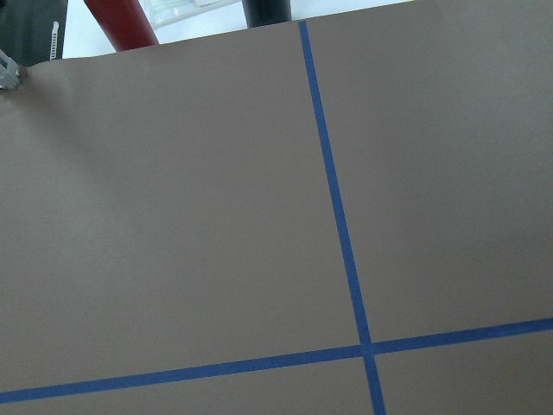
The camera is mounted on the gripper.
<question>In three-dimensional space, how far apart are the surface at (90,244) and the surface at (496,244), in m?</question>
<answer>about 0.410 metres</answer>
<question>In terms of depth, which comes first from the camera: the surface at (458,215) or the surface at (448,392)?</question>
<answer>the surface at (448,392)</answer>
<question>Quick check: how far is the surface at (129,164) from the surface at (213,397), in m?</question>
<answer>about 0.264 metres</answer>
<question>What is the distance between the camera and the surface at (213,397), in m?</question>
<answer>about 0.361 metres</answer>
